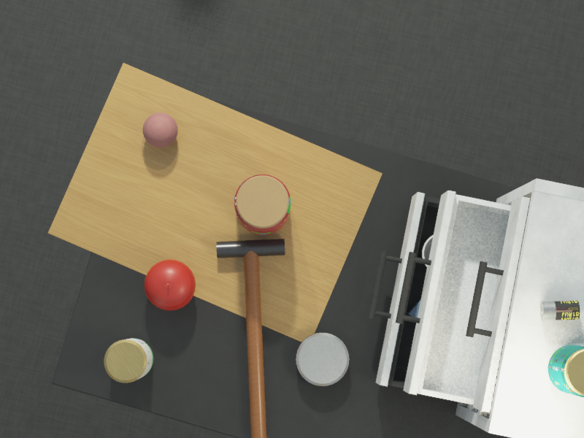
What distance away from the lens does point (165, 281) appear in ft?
6.927

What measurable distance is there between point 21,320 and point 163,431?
38.5 centimetres

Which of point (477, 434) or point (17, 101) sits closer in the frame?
point (477, 434)

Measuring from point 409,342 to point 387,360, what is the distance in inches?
3.77

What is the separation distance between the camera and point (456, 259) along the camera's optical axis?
81.55 inches

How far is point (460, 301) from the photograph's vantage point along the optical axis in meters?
2.067

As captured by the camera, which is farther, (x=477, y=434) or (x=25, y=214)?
(x=25, y=214)

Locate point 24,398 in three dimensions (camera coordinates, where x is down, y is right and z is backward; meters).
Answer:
(0.381, -0.569, -2.862)

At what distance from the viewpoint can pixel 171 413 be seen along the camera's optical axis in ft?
7.125

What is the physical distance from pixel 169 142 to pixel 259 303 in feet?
0.972

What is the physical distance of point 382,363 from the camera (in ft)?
6.931

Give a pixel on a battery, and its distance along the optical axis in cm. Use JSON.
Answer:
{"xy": [560, 310], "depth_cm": 183.7}

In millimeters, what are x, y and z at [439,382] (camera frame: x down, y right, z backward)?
(251, 226, -2058)

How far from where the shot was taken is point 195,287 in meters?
2.150

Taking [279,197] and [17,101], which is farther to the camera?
[17,101]

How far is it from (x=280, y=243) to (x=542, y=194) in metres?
0.477

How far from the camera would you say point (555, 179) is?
291.3 cm

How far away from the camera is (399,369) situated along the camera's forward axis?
85.12 inches
